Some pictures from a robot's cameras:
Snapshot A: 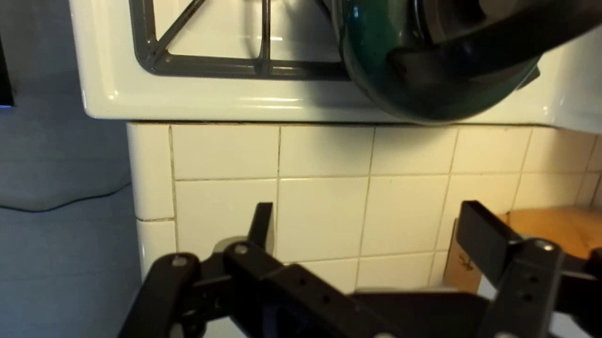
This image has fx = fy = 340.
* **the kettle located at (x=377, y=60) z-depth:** 26.9 cm
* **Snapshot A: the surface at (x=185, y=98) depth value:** 34.5 cm
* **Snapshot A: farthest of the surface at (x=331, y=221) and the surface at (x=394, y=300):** the surface at (x=331, y=221)
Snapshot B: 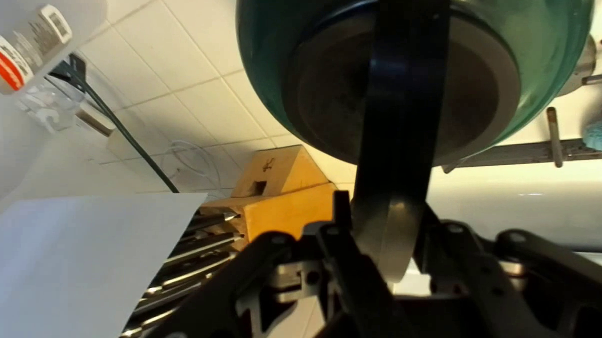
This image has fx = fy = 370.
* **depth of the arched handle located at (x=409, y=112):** 11.9 cm
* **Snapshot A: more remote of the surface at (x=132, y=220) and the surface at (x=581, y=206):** the surface at (x=132, y=220)
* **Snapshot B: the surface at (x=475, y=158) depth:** 43.9 cm
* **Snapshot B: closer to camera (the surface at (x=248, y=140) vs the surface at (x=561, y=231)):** the surface at (x=561, y=231)
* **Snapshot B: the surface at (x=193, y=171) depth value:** 73.5 cm
